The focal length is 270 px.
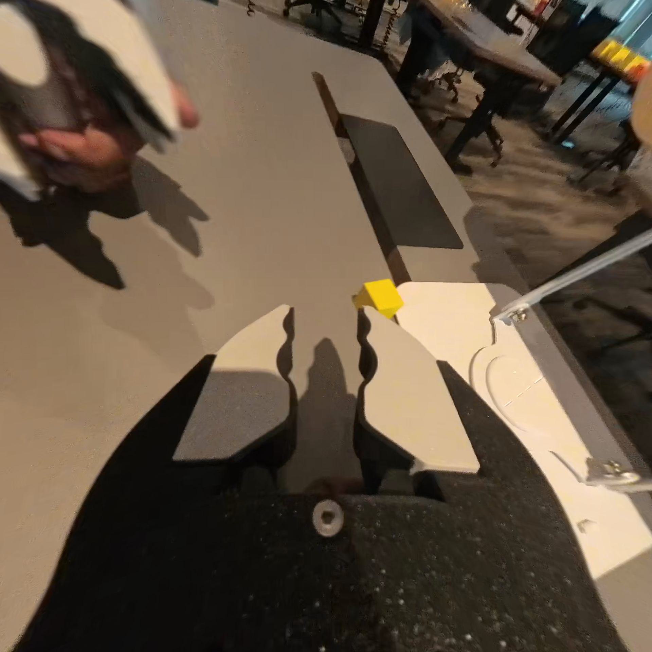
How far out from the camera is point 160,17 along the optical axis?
1.242ft

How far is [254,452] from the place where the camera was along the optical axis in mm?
66

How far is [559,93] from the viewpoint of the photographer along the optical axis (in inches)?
170.25

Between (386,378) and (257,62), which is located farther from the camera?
(257,62)

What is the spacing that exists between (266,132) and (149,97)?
24.9cm

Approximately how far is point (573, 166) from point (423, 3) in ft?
8.46

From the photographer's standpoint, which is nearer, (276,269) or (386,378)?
(386,378)

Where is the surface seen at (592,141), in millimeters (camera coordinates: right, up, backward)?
(3817, 2646, -3914)

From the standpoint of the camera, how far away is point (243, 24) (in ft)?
1.48

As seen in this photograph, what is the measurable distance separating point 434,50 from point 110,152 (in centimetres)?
365.8

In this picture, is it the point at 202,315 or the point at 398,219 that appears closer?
the point at 202,315

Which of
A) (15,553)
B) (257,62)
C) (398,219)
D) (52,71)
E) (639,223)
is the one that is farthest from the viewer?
(639,223)

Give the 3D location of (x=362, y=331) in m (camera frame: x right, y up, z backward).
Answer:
(0.015, -0.002, -0.114)

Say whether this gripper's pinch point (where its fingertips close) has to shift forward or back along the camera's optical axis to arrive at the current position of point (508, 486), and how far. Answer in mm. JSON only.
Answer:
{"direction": "back", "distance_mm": 86}

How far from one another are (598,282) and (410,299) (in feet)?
8.71

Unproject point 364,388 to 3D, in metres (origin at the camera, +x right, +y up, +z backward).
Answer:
(0.011, -0.018, -0.080)

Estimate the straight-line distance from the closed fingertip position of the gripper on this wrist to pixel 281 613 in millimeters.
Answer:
117

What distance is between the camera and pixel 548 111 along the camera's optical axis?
3.98 meters

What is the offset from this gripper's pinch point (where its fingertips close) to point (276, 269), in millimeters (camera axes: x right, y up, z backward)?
(-40, 36, -81)

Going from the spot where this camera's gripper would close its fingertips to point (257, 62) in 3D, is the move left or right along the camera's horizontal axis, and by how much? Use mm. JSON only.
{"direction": "left", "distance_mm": 99}

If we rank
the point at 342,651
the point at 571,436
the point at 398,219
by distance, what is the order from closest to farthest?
1. the point at 342,651
2. the point at 571,436
3. the point at 398,219

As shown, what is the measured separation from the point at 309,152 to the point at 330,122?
3.71 inches

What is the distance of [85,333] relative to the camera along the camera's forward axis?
161 millimetres

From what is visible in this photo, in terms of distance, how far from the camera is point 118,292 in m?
0.18

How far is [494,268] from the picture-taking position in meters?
0.31

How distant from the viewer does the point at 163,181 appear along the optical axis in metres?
0.24

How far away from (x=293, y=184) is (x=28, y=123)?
0.625 ft
